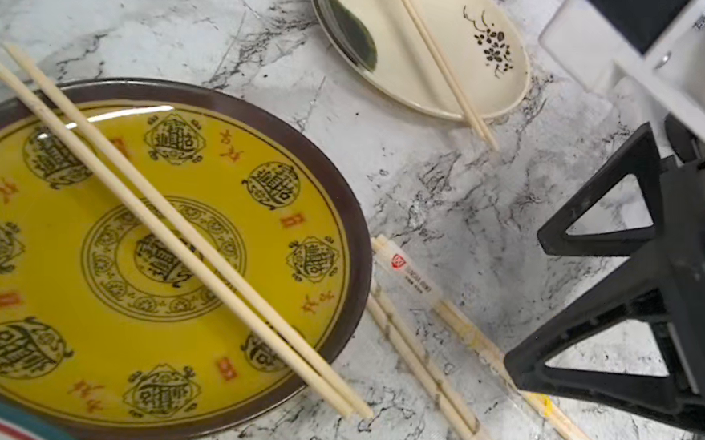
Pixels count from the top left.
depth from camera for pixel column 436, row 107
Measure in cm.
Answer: 33.8cm
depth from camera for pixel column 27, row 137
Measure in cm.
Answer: 24.9cm
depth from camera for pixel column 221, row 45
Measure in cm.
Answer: 31.5cm
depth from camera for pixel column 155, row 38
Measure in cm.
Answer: 30.5cm
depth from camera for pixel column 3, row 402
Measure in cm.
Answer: 19.5cm
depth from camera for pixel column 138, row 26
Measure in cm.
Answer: 30.6cm
